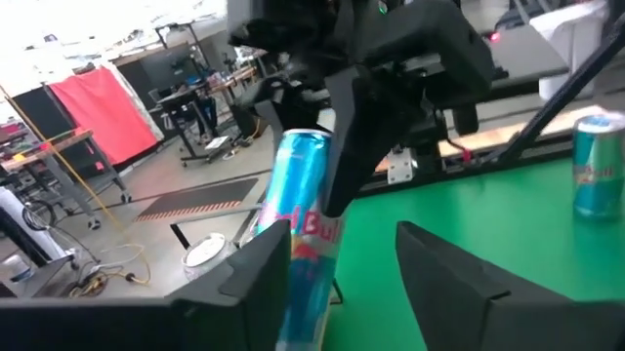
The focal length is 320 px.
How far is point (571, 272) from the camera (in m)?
0.367
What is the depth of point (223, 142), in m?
4.072
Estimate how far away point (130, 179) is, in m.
4.691
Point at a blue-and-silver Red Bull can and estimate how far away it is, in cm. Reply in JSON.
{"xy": [600, 128], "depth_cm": 36.6}
